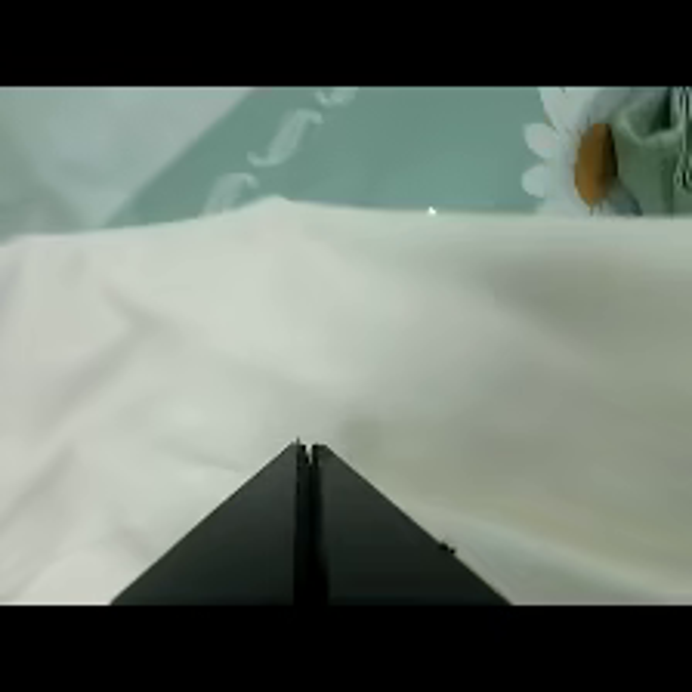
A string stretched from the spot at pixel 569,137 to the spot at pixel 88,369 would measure 25 cm.
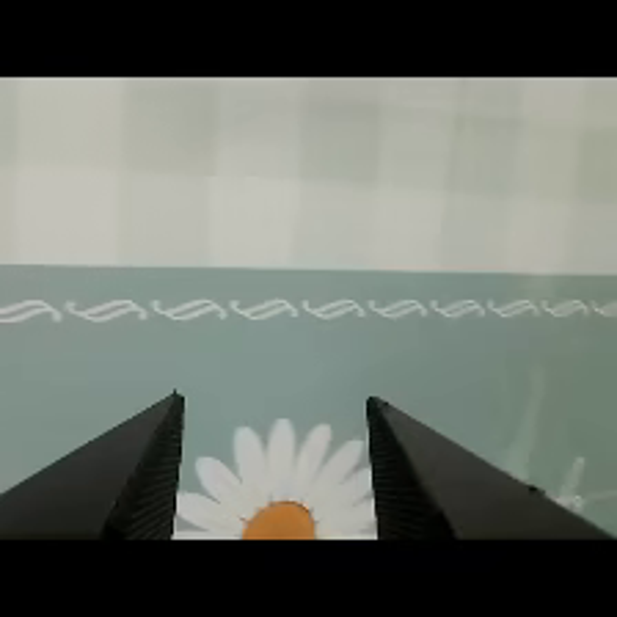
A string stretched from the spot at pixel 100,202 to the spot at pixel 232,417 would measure 11 cm.
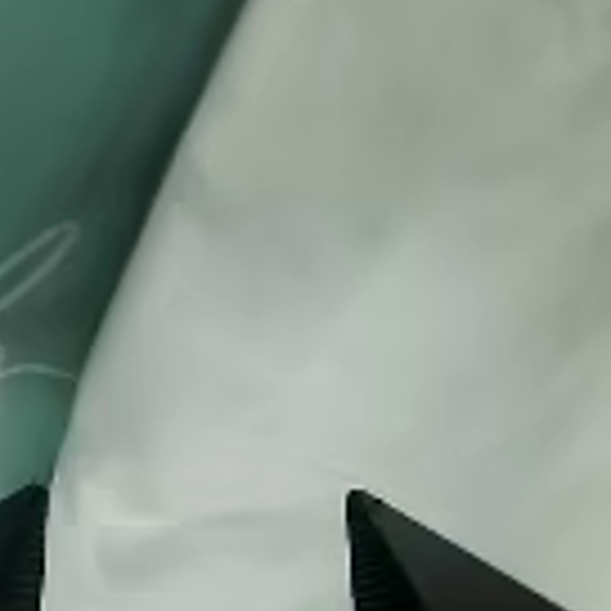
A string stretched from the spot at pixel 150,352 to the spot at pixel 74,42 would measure 7 cm.
